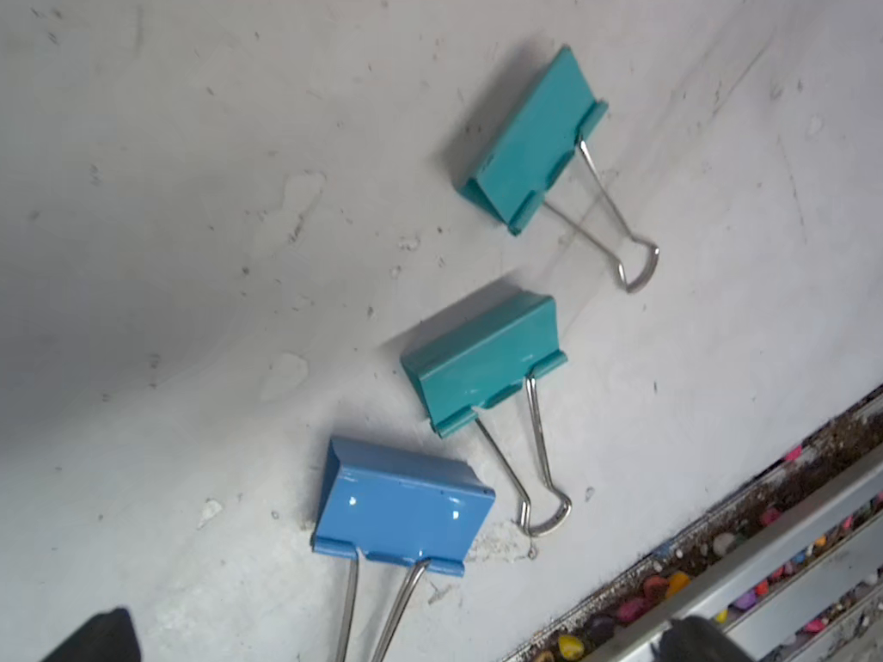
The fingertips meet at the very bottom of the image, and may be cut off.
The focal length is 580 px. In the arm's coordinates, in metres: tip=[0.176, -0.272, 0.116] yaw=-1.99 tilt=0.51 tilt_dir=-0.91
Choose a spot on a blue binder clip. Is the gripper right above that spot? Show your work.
Blue binder clip: pixel (402, 504)
Where the gripper would land: (340, 495)
Error right in the picture ≈ 0.019 m
Error up in the picture ≈ -0.004 m
Picture right, in the arm's axes = (cos(yaw), sin(yaw)) = (cos(-1.99), sin(-1.99)) = (-0.407, -0.913)
Picture up, in the arm's axes = (-sin(yaw), cos(yaw)) = (0.913, -0.407)
Move = error right × picture right + error up × picture up = 0.019 × (-0.407, -0.913) + (-0.004) × (0.913, -0.407) = (-0.011, -0.016) m
Goal = tip + move = (0.176, -0.272) + (-0.011, -0.016) = (0.165, -0.288) m
Length of the move = √((-0.011)² + (-0.016)²) = 0.019 m
Lined up (within 0.02 m)? 0.019 < 0.02, so yes
